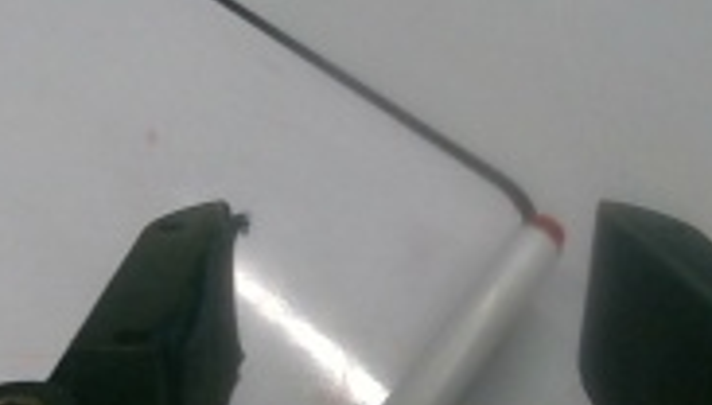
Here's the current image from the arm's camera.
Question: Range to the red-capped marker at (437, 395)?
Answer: I'd estimate 16.1 cm.

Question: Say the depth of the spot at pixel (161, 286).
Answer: It's 8.3 cm away.

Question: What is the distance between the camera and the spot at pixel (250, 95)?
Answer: Roughly 20.8 cm.

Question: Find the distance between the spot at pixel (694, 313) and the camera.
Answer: Close to 8.1 cm.

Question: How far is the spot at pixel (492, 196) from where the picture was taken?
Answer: I'd say 19.5 cm.

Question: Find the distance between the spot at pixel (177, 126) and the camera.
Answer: About 20.0 cm.

